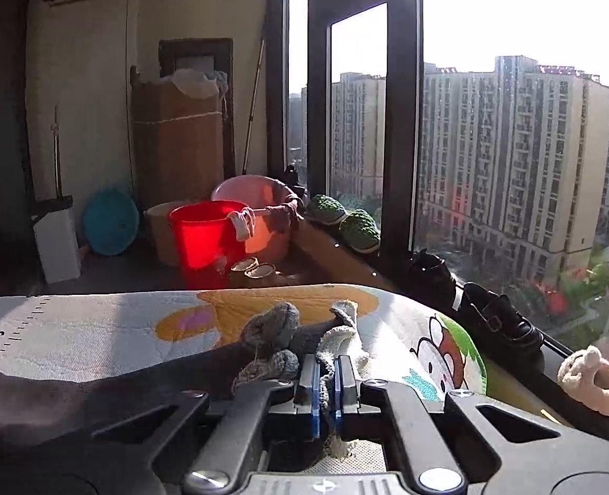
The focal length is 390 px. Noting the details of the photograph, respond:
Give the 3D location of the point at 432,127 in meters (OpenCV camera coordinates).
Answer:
(0.369, -0.356, 1.083)

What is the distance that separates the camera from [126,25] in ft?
5.95

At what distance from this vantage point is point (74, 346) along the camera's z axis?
1.040 ft

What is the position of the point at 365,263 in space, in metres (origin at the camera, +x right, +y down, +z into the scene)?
(0.202, 0.052, 1.306)

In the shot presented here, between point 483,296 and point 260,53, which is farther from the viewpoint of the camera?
point 260,53

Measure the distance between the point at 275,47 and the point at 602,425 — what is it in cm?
232.3

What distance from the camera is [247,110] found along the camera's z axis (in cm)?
225.1

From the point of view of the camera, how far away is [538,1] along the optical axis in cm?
68.4

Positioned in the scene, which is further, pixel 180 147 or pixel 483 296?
pixel 180 147

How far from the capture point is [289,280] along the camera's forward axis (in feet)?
4.89

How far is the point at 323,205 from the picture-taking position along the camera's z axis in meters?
1.62

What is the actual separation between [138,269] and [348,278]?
102.6cm

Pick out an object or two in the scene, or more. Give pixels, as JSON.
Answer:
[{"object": "grey knitted bobbles", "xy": [276, 326]}, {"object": "pink basin", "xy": [257, 207]}]

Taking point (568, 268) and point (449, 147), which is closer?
point (568, 268)

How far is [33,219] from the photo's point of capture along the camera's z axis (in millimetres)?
1553

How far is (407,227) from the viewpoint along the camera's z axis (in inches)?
46.98

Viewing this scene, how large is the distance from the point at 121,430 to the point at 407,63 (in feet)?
3.84

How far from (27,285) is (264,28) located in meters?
1.94
